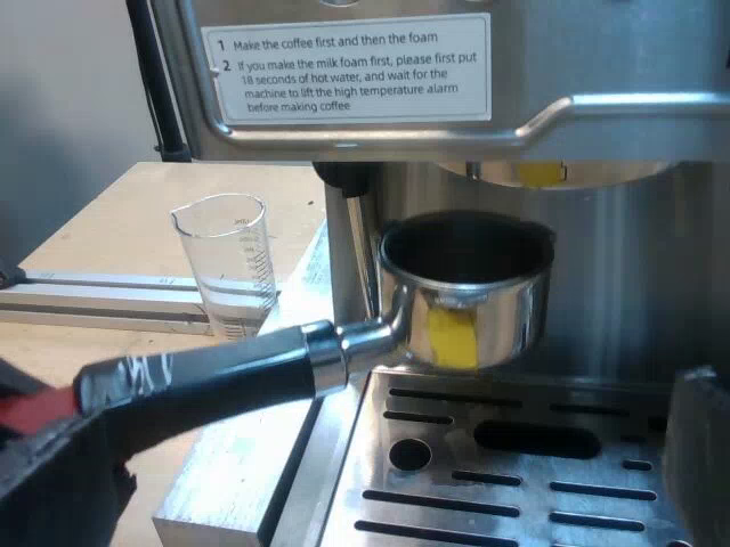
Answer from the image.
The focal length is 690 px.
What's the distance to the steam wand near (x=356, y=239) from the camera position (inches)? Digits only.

12.6

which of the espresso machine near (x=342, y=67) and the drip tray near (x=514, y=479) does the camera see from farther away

drip tray

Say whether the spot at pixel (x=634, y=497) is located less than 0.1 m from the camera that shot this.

Nope

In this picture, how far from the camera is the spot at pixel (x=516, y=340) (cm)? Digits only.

23.6

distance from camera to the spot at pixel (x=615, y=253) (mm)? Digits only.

307

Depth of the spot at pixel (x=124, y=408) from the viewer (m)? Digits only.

0.212

